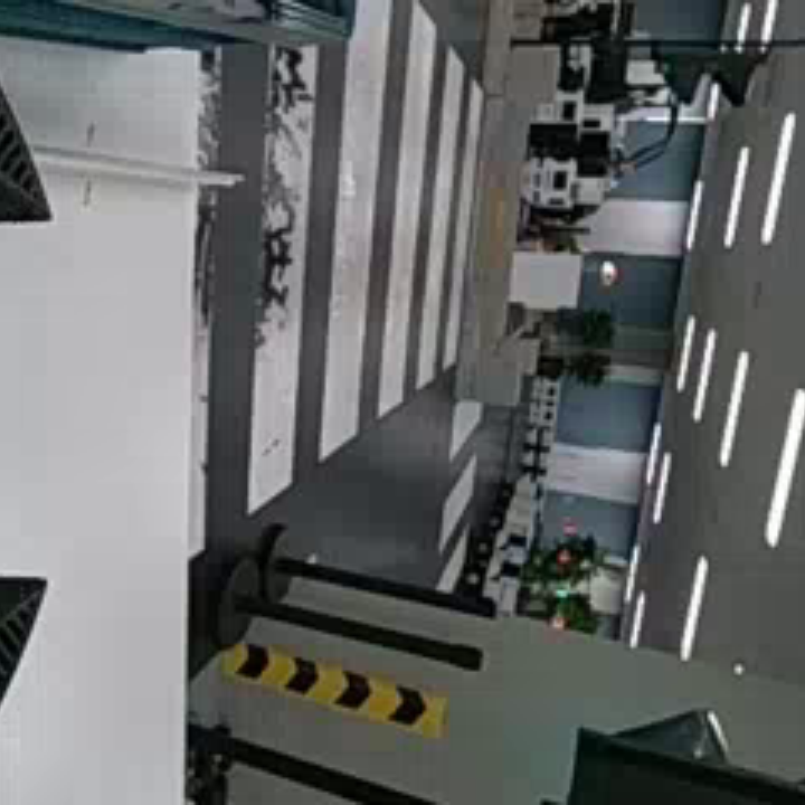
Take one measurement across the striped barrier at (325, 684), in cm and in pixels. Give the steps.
Physical size ≈ 79.4 cm
Opposite edges: (225, 655), (443, 719)
Size in the image = sqrt((443 - 225)^2 + (719 - 655)^2) = 227 px
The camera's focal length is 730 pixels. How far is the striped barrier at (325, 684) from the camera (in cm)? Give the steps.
Depth = focal length * physical size / size in the image = 730 * 79.4 / 227 = 255.3 cm
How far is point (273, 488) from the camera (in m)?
2.86
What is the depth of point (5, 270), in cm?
42.0
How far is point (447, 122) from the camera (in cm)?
480.6
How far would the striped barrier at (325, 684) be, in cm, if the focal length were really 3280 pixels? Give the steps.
Depth = focal length * physical size / size in the image = 3280 * 79.4 / 227 = 1147.3 cm
